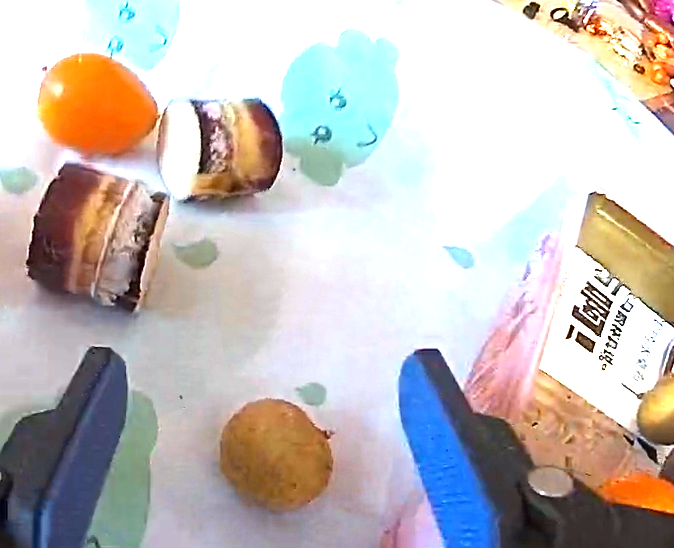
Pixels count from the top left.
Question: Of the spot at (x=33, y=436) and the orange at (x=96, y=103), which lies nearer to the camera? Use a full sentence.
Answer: When the spot at (x=33, y=436) and the orange at (x=96, y=103) are compared by distance to the camera, the closer is the spot at (x=33, y=436).

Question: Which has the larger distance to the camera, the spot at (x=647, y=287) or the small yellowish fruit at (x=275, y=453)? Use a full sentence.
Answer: Comparing the small yellowish fruit at (x=275, y=453) and the spot at (x=647, y=287), the more distant object is the spot at (x=647, y=287).

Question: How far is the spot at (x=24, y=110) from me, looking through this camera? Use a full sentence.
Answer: The range from the camera to the spot at (x=24, y=110) is 19.0 cm.

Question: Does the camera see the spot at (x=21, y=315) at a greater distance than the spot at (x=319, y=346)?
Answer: No

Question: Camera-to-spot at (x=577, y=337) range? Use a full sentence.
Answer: From the lens, the spot at (x=577, y=337) is about 21.6 cm away.

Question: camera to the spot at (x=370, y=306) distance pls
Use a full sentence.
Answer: Measured from the camera, the spot at (x=370, y=306) is 19.4 cm away.

